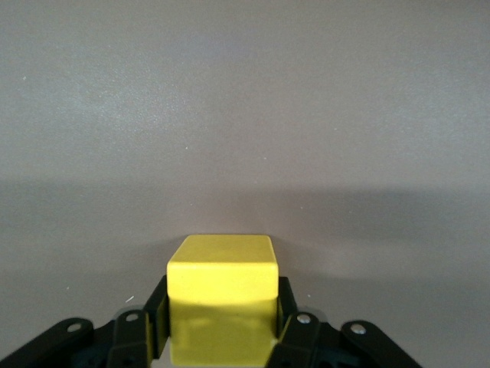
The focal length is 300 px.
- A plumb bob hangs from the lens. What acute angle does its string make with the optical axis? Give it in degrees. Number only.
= 5
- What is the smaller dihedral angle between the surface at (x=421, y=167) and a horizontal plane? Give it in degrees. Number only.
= 0
